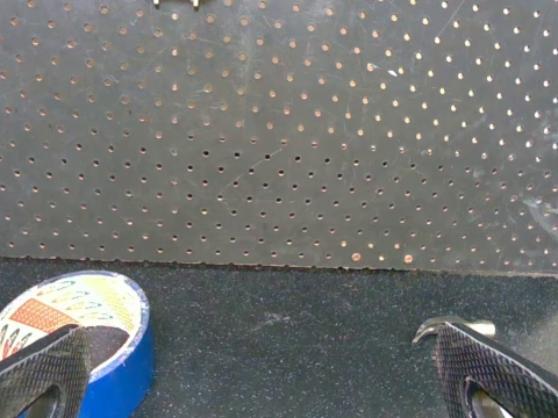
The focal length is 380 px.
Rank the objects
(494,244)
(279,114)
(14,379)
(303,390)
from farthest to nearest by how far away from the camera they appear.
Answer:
1. (494,244)
2. (279,114)
3. (303,390)
4. (14,379)

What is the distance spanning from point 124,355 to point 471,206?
31.4cm

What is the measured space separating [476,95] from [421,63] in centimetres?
5.7

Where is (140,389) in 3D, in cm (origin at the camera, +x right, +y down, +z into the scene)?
(-8.5, 11.0, 22.6)

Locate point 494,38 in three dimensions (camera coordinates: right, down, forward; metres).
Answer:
(0.172, -0.136, 0.311)

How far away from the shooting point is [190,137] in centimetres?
30.7

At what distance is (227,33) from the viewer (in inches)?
11.15

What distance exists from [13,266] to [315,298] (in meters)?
0.27

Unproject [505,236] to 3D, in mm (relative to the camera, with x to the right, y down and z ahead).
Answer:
(216, 26, 372)

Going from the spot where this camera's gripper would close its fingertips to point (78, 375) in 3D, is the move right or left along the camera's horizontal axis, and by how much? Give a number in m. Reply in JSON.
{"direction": "left", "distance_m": 0.044}

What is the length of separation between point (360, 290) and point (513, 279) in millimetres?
163

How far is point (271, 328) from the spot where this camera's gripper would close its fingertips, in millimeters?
205

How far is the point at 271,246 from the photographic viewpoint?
1.140 ft

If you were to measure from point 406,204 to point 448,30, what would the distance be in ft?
0.47

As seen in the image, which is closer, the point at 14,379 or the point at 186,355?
the point at 14,379

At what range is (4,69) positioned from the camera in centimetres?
27.6

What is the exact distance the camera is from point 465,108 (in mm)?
326

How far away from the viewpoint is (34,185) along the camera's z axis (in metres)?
0.31

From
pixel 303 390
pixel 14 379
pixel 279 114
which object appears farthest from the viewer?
pixel 279 114

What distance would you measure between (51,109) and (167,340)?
20.0 centimetres

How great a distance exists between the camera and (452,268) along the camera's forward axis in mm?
378

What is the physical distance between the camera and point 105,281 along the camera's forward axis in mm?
249

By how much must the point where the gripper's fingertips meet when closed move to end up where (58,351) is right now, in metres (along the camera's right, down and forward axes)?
(-0.044, -0.001, -0.020)

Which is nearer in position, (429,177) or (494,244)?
(429,177)

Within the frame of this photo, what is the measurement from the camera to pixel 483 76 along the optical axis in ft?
1.05

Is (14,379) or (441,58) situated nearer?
(14,379)

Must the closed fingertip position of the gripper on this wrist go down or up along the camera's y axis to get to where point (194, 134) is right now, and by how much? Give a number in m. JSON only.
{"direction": "up", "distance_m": 0.092}
